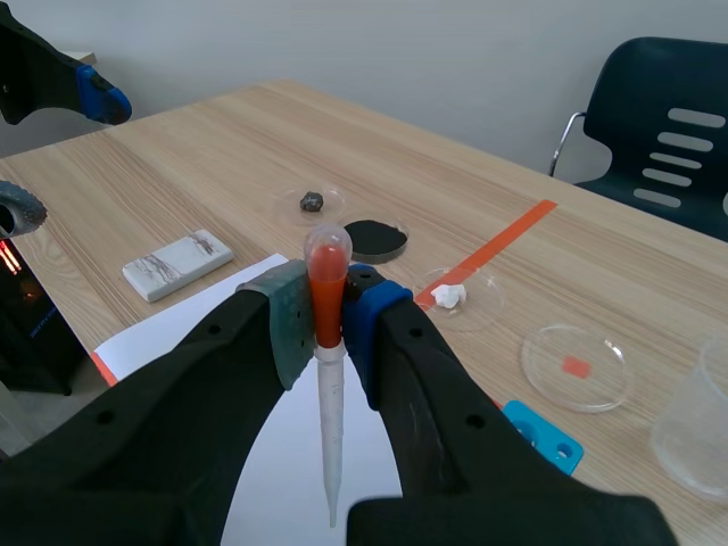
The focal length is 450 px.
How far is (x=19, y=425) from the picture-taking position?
97.0 cm

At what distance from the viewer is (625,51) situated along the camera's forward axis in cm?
99.3

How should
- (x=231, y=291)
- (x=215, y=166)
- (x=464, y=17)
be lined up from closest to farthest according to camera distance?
1. (x=231, y=291)
2. (x=215, y=166)
3. (x=464, y=17)

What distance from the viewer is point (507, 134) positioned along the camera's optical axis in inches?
47.67

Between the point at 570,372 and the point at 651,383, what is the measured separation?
6.8 cm

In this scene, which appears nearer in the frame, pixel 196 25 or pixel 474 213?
pixel 474 213

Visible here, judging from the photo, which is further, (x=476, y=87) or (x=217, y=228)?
(x=476, y=87)

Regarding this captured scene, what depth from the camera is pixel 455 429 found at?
0.06 metres

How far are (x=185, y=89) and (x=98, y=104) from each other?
116.3 cm

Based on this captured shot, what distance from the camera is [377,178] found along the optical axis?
2.105 feet

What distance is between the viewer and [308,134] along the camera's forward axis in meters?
0.75

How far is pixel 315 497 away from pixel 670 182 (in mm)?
1190

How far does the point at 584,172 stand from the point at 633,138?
160 millimetres

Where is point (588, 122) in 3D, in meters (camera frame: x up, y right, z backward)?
(0.369, 0.541, -1.097)

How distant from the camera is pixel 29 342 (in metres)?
1.05

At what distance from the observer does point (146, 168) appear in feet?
2.18

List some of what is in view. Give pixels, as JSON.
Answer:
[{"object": "clear plastic dropper", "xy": [327, 375]}]

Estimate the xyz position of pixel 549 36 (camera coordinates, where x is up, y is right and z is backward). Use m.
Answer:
(0.555, 0.425, -1.045)
